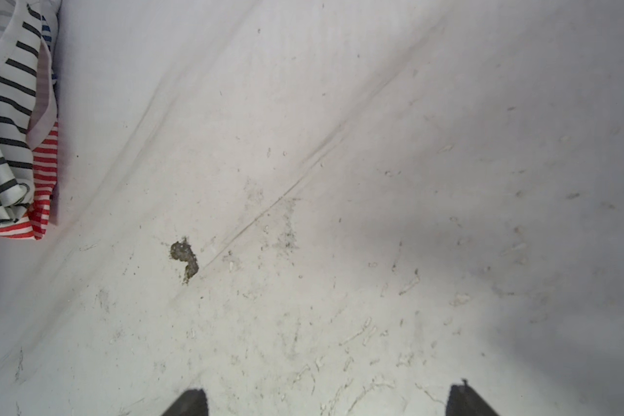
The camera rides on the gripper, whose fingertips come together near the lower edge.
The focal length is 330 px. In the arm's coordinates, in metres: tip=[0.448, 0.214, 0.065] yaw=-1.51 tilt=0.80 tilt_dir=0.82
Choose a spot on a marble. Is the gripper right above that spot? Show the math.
Marble: pixel (460, 147)
Going straight down, the gripper lands at: (391, 365)
Error right in the image ≈ 0.029 m
Error up in the image ≈ 0.078 m
Image right, in the arm's axes = (cos(yaw), sin(yaw)) = (cos(-1.51), sin(-1.51)) = (0.061, -0.998)
Image up, in the arm's axes = (-sin(yaw), cos(yaw)) = (0.998, 0.061)
Move = error right × image right + error up × image up = 0.029 × (0.061, -0.998) + 0.078 × (0.998, 0.061) = (0.080, -0.024) m
Goal = tip + move = (0.448, 0.214) + (0.080, -0.024) = (0.528, 0.190) m
Distance to move = √(0.080² + (-0.024)²) = 0.084 m
Lined up (within 0.02 m)? 0.084 ≥ 0.02, so no
